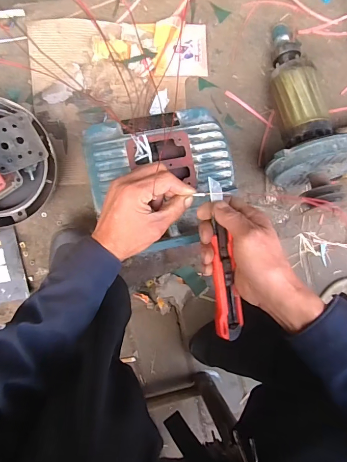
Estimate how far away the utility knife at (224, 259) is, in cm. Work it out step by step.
Edges: (220, 183), (227, 340)
Actual size across the line of sight ≈ 18.7 cm
Apparent size = √((227 - 220)² + (340 - 183)²) = 157 px
Focal length ≈ 330 px
Distance from the camera = focal length × actual size / apparent size = 330 × 18.7 / 157 = 39.3 cm
